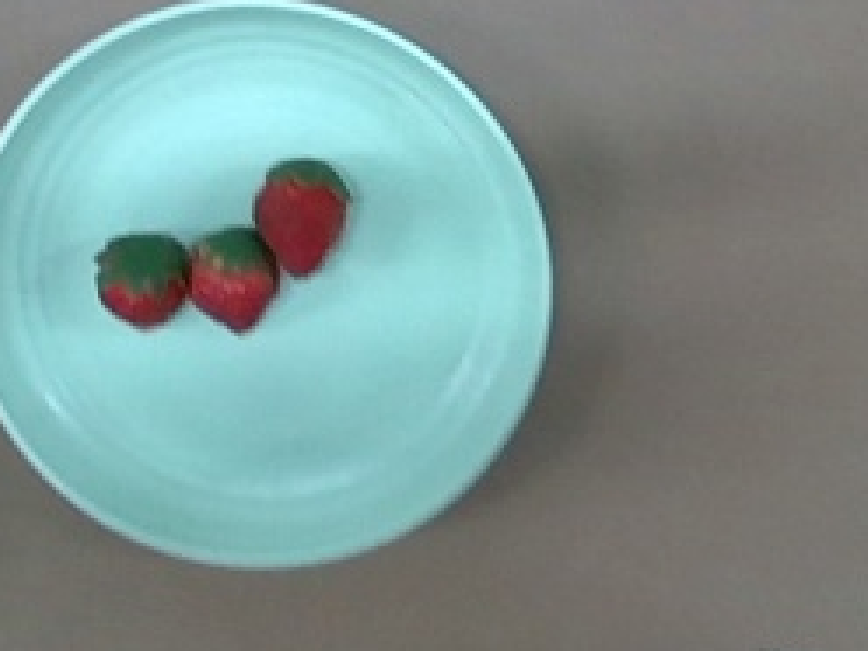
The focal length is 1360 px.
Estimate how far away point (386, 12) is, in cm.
46.6
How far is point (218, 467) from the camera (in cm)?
48.7
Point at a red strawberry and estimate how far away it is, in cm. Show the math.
Pixel: (306, 197)
Opposite edges: (266, 175), (335, 244)
Span in pixels = sqrt((335 - 266)**2 + (244 - 175)**2) = 98 px
Actual span ~ 3.2 cm
Distance = focal length * actual span / span in pixels = 1360 * 3.2 / 98 = 44.4 cm
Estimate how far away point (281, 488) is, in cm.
48.8
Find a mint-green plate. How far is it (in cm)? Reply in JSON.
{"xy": [288, 442], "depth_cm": 48.8}
